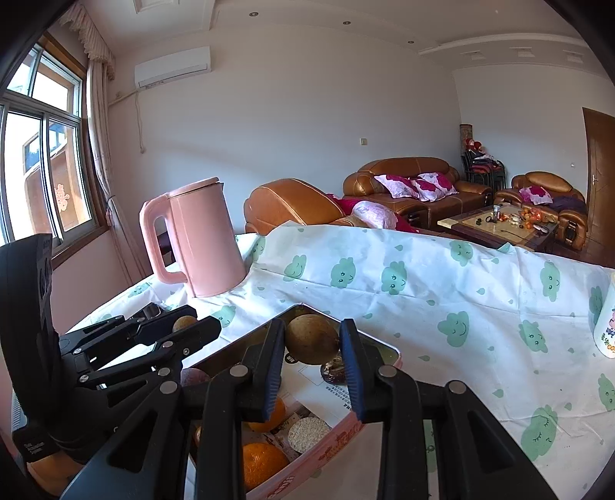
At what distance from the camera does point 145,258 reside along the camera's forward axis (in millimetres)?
1818

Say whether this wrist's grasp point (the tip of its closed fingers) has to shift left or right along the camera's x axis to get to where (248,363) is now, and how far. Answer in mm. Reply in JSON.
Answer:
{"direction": "left", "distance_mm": 25}

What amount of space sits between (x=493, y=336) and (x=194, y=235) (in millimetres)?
496

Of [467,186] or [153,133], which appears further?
[467,186]

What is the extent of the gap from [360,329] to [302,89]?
278.5cm

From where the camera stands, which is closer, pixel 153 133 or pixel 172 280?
pixel 172 280

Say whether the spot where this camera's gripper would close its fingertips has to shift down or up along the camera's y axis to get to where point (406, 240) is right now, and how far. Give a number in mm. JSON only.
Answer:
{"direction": "up", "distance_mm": 80}

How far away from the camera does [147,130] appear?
5.362 ft

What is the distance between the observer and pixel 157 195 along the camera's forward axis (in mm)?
1918

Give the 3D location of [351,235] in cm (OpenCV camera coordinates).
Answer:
(7.9, -5.8, 44.9)

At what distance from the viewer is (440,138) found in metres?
3.121

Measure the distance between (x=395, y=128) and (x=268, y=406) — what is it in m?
3.555

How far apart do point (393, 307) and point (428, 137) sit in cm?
384.6

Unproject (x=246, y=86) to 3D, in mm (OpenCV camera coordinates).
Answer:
(-668, -1886, 1902)

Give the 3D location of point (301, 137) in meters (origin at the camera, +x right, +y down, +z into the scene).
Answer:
(-0.096, -1.412, 2.354)

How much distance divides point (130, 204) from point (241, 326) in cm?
235.2

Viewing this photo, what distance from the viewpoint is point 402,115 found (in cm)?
274.0

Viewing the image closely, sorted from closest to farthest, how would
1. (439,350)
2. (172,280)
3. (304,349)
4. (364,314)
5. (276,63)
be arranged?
(304,349) < (439,350) < (364,314) < (172,280) < (276,63)

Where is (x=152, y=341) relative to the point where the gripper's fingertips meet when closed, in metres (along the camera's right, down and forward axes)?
(-0.121, 0.022, 0.015)

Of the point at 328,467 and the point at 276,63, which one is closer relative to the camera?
the point at 328,467

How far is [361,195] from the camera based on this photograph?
2498mm

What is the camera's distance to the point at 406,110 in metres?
2.730

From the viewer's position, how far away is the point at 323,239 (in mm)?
466

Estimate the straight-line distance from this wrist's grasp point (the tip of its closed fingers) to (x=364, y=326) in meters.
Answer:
0.191

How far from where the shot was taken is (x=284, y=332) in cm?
11.5

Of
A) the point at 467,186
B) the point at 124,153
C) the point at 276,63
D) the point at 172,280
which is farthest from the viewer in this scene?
the point at 467,186

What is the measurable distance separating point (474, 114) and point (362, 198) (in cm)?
329.6
